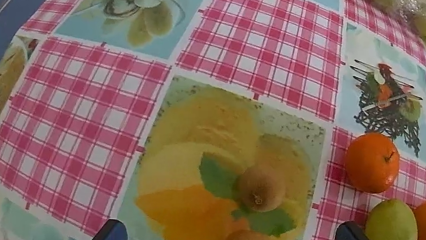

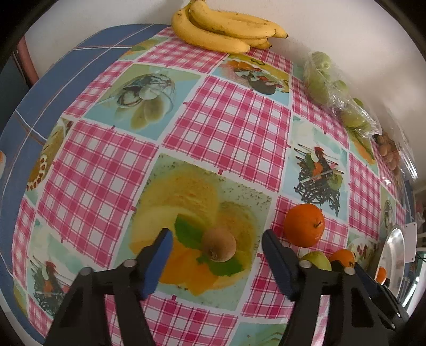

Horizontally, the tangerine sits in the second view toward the right.
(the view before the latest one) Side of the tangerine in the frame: right.
